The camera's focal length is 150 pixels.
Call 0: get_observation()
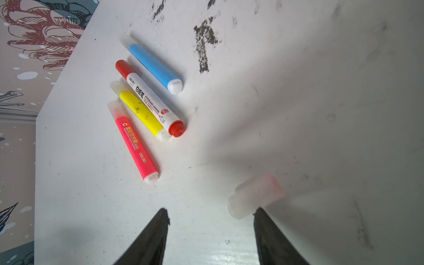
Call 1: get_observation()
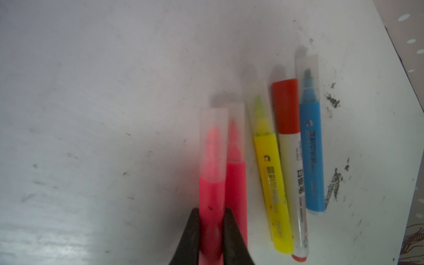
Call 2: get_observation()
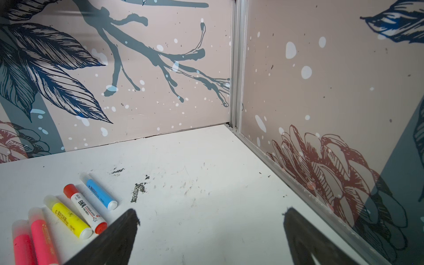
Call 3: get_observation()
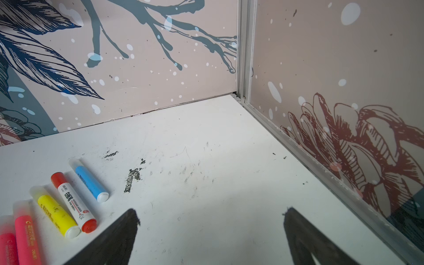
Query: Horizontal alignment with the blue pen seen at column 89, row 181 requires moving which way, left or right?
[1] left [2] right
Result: [1] left
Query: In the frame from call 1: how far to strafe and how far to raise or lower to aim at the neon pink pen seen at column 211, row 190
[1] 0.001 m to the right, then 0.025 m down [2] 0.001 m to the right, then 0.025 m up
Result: [2] 0.001 m to the right, then 0.025 m up
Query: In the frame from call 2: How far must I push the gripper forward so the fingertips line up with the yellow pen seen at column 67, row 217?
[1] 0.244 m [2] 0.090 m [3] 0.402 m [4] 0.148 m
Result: [2] 0.090 m
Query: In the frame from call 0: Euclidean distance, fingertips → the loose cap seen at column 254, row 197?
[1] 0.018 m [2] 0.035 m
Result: [2] 0.035 m
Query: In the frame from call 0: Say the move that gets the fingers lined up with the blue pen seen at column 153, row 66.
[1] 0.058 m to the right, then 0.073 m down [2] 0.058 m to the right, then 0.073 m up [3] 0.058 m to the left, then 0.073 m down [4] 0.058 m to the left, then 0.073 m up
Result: [4] 0.058 m to the left, then 0.073 m up
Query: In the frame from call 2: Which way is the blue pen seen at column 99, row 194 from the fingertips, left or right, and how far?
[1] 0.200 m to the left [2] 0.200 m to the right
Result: [1] 0.200 m to the left
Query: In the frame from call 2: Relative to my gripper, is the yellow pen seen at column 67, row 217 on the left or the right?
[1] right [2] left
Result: [2] left
